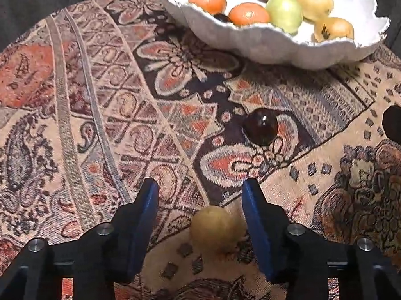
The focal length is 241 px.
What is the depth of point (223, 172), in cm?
16.4
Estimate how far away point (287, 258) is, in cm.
6.7
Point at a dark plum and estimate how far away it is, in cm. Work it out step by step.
Position in the image: (260, 126)
Endpoints: (259, 107), (259, 146)
Size in the image = 146 - 107 = 39 px
Actual size ~ 2.9 cm
Distance = focal length * actual size / size in the image = 241 * 2.9 / 39 = 17.9 cm
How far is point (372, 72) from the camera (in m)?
0.233
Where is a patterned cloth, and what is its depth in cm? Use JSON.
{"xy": [78, 108], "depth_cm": 19.7}
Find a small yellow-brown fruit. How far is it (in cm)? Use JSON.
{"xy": [217, 228], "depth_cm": 12.2}
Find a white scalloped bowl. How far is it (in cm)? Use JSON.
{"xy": [284, 53], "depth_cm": 17.9}
